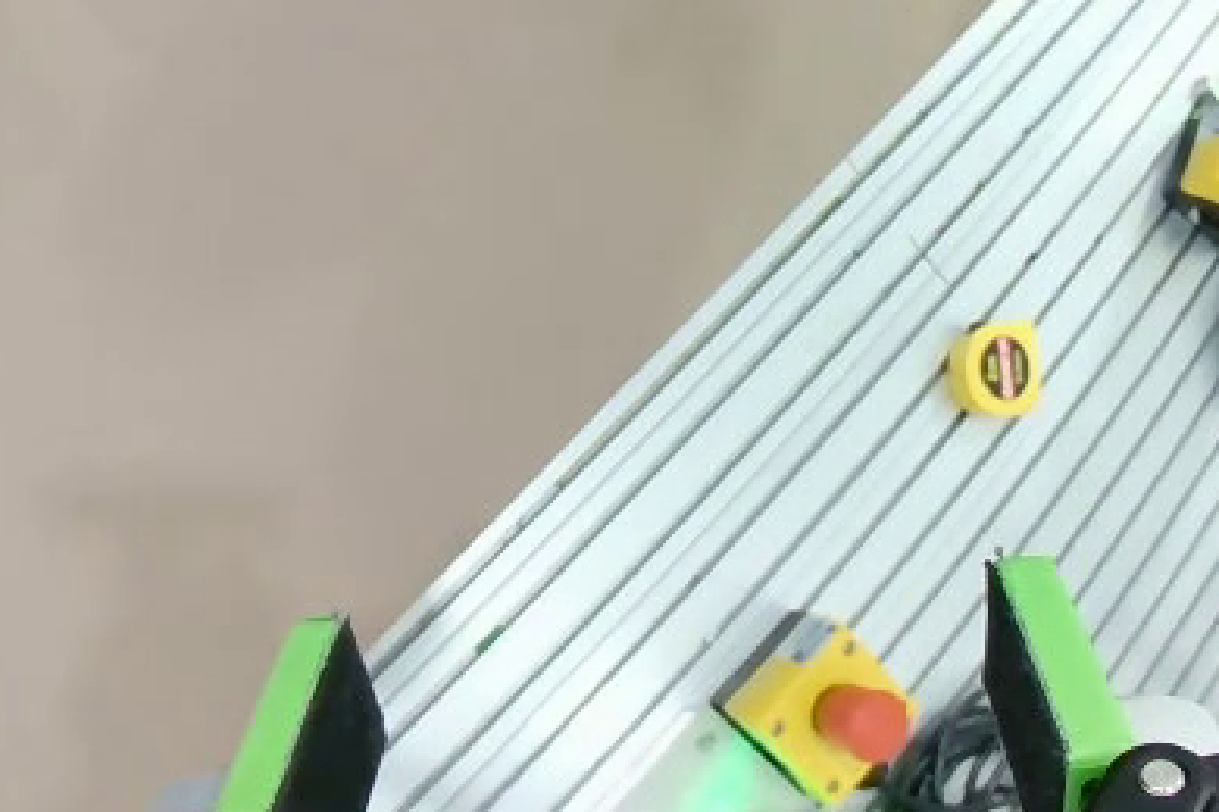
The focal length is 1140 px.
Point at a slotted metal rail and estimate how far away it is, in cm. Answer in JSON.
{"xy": [786, 463], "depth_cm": 63.5}
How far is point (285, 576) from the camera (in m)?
0.399
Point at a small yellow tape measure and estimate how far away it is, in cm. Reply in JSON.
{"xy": [992, 366], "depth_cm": 66.9}
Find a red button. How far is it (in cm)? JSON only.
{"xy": [861, 719], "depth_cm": 52.2}
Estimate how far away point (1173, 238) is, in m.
0.772
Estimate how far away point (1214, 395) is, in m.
0.768
